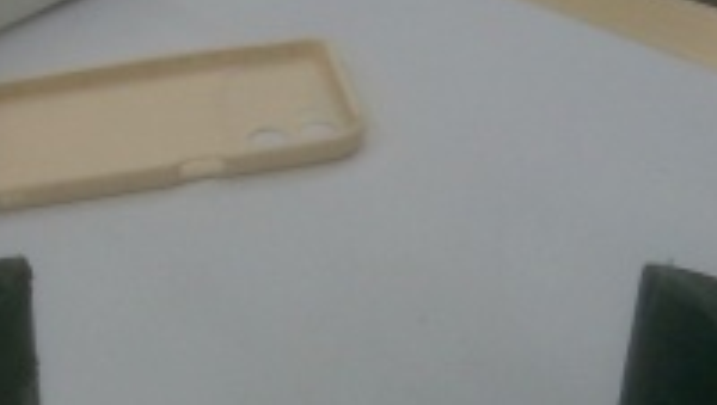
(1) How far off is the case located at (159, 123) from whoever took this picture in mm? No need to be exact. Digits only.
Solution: 337
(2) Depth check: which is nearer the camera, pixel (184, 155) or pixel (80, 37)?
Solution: pixel (184, 155)
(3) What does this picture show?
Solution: A cream phone case with round camera holes lies on a pale grey-white surface, with dark gripper fingers at the lower corners.
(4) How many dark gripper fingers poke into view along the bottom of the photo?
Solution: Two
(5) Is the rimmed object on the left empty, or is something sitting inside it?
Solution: It looks empty
